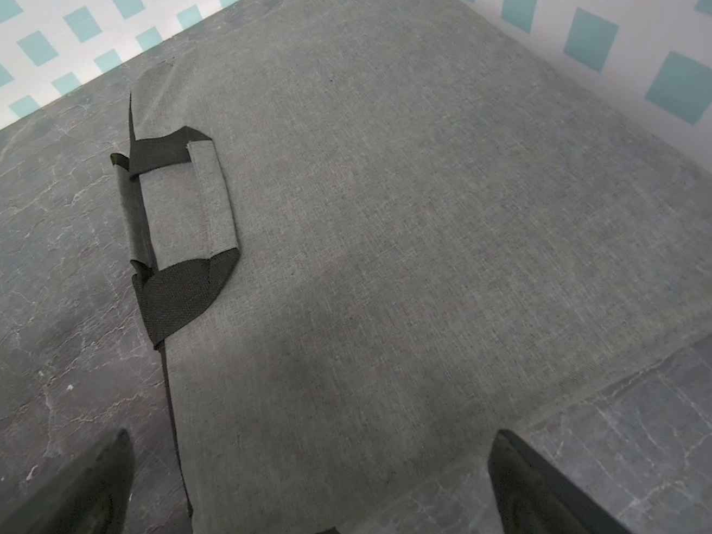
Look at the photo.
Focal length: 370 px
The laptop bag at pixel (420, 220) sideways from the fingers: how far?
right by 5.8 centimetres
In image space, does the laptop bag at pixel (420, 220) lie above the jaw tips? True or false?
true
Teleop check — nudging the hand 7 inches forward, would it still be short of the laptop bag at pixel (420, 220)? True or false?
false
